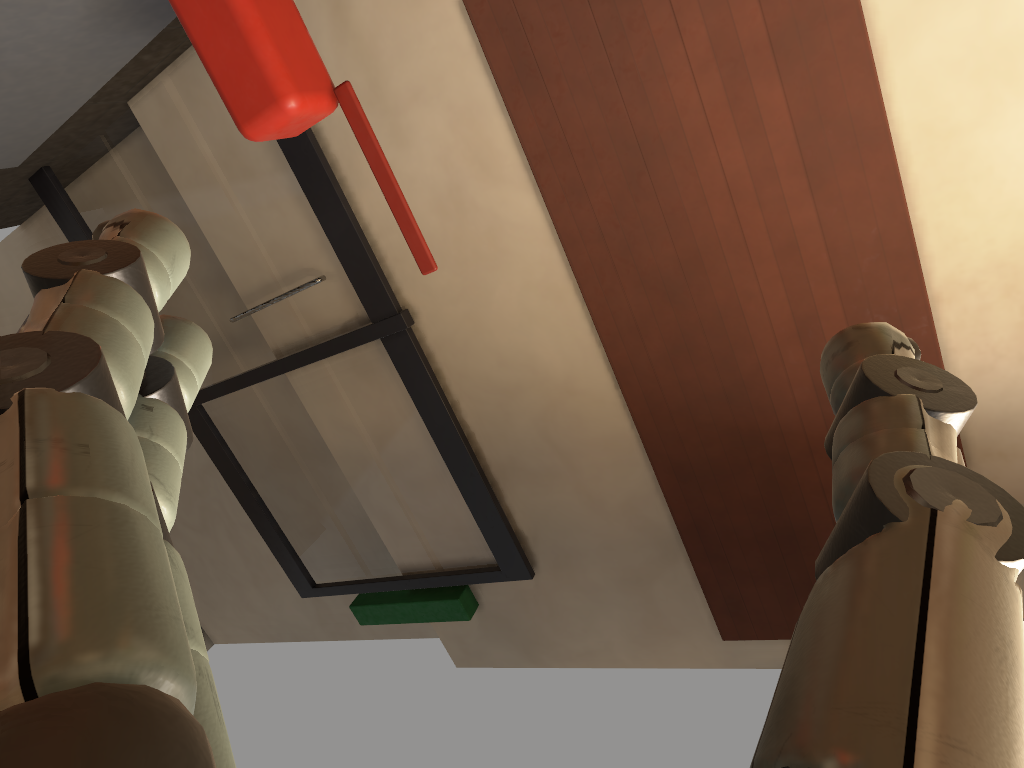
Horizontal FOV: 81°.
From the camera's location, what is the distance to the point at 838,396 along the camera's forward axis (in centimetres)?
11.6

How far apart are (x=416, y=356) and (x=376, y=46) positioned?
1142 mm

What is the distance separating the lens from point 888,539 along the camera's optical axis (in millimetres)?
72

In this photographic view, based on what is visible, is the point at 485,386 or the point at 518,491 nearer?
the point at 485,386

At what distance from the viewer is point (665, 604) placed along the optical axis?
2.696 m

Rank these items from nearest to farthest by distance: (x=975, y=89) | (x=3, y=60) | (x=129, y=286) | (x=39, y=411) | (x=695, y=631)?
1. (x=39, y=411)
2. (x=129, y=286)
3. (x=975, y=89)
4. (x=3, y=60)
5. (x=695, y=631)

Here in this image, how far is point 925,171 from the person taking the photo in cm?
166.0

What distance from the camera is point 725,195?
184.4 centimetres

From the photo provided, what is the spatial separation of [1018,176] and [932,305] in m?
0.386

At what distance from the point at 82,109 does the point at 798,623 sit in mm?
3197

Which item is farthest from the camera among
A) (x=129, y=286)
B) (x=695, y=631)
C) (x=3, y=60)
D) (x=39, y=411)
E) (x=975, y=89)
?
(x=695, y=631)

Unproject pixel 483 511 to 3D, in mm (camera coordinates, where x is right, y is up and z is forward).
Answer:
(-132, -589, 2761)

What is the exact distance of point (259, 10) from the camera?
4.943 ft

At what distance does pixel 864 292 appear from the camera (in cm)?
182.0

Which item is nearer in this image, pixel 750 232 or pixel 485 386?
pixel 750 232

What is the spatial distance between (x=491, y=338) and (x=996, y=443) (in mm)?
1742

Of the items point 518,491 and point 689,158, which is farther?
point 518,491

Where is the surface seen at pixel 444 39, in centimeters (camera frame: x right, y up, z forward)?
(-22.3, 113.8, 197.5)

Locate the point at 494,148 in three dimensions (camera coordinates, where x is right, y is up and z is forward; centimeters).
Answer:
(-6.1, 81.6, 207.3)

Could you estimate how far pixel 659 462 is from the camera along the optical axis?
2.348 metres

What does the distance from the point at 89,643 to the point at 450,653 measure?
3758 millimetres

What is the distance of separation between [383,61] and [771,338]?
163.2 centimetres

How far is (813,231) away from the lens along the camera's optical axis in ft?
5.901
